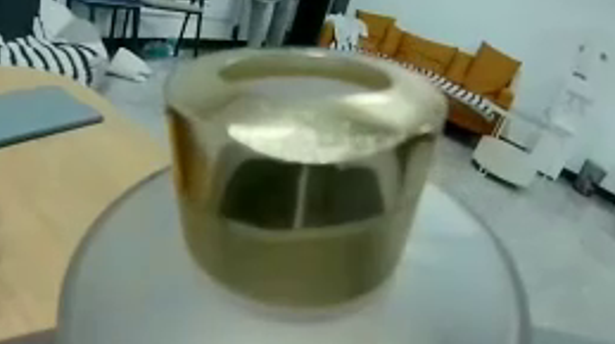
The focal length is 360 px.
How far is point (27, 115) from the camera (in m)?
0.47
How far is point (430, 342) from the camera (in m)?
0.07
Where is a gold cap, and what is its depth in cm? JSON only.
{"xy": [298, 183], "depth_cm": 7.2}
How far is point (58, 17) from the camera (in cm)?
175.7
